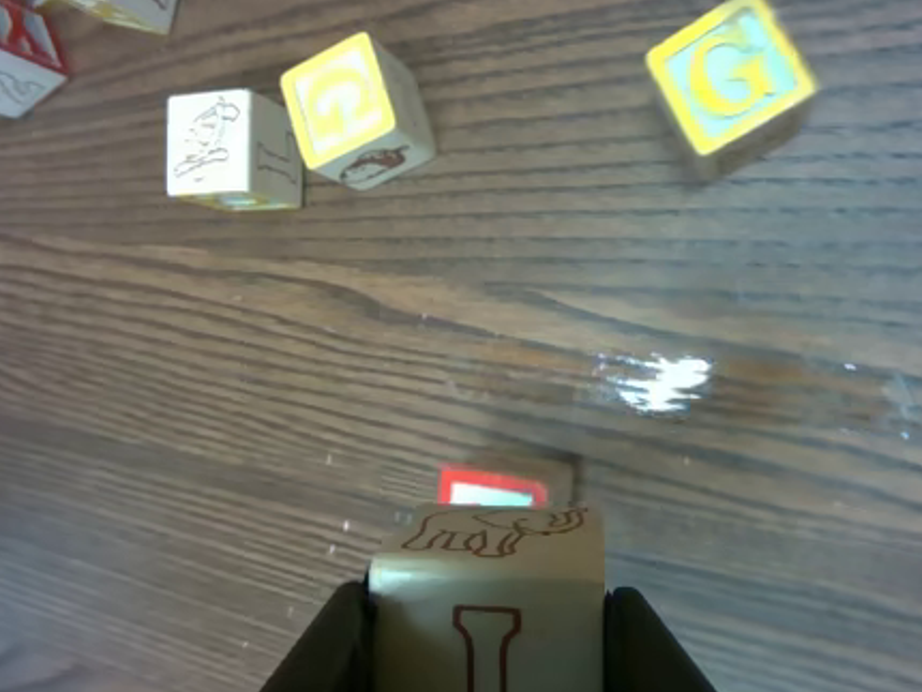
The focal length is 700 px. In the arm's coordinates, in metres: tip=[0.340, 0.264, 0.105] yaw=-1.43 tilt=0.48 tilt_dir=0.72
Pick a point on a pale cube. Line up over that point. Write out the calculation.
Pale cube: pixel (485, 628)
Spot straight below the gripper: (511, 625)
Offset right in the picture ≈ 0.000 m
Offset up in the picture ≈ 0.004 m
Picture right, in the arm's axes = (cos(yaw), sin(yaw)) = (cos(-1.43), sin(-1.43)) = (0.140, -0.990)
Picture up, in the arm's axes = (-sin(yaw), cos(yaw)) = (0.990, 0.140)
Move = offset right × picture right + offset up × picture up = 0.000 × (0.140, -0.990) + 0.004 × (0.990, 0.140) = (0.004, 0.001) m
Goal = tip + move = (0.340, 0.264) + (0.004, 0.001) = (0.344, 0.265) m
Distance to move = √(0.004² + 0.001²) = 0.004 m
Lined up to begin with (within 0.02 m)? 0.004 < 0.02, so yes
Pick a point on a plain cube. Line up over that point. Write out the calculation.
Plain cube: pixel (230, 146)
Spot straight below the gripper: (511, 625)
Offset right in the picture ≈ -0.113 m
Offset up in the picture ≈ 0.097 m
Picture right, in the arm's axes = (cos(yaw), sin(yaw)) = (cos(-1.43), sin(-1.43)) = (0.140, -0.990)
Picture up, in the arm's axes = (-sin(yaw), cos(yaw)) = (0.990, 0.140)
Move = offset right × picture right + offset up × picture up = -0.113 × (0.140, -0.990) + 0.097 × (0.990, 0.140) = (0.080, 0.125) m
Goal = tip + move = (0.340, 0.264) + (0.080, 0.125) = (0.420, 0.389) m
Distance to move = √(0.080² + 0.125²) = 0.148 m
Lined up to begin with (within 0.02 m)? 0.148 ≥ 0.02, so no
